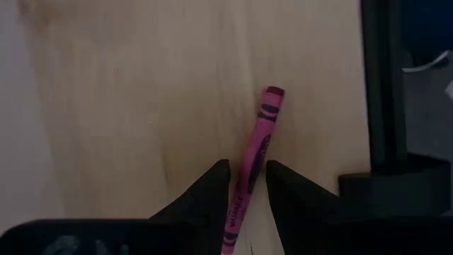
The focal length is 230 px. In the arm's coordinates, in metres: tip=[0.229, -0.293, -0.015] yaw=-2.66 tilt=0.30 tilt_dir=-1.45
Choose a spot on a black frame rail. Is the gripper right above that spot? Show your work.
Black frame rail: pixel (386, 84)
Where the gripper would land: (249, 169)
Offset right in the image ≈ 0.063 m
Offset up in the image ≈ 0.040 m
Image right, in the arm's axes = (cos(yaw), sin(yaw)) = (cos(-2.66), sin(-2.66)) = (-0.886, -0.463)
Image up, in the arm's axes = (-sin(yaw), cos(yaw)) = (0.463, -0.886)
Move = offset right × image right + offset up × image up = 0.063 × (-0.886, -0.463) + 0.040 × (0.463, -0.886) = (-0.037, -0.065) m
Target = tip + move = (0.229, -0.293) + (-0.037, -0.065) = (0.192, -0.358) m
Distance to move = √((-0.037)² + (-0.065)²) = 0.075 m
Lined up (within 0.02 m)? 0.075 ≥ 0.02, so no
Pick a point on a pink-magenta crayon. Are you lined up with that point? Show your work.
Pink-magenta crayon: pixel (258, 138)
Where the gripper would land: (249, 169)
Offset right in the image ≈ 0.002 m
Offset up in the image ≈ 0.016 m
Image right, in the arm's axes = (cos(yaw), sin(yaw)) = (cos(-2.66), sin(-2.66)) = (-0.886, -0.463)
Image up, in the arm's axes = (-sin(yaw), cos(yaw)) = (0.463, -0.886)
Move = offset right × image right + offset up × image up = 0.002 × (-0.886, -0.463) + 0.016 × (0.463, -0.886) = (0.006, -0.015) m
Target = tip + move = (0.229, -0.293) + (0.006, -0.015) = (0.235, -0.308) m
Distance to move = √(0.006² + (-0.015)²) = 0.016 m
Lined up (within 0.02 m)? 0.016 < 0.02, so yes
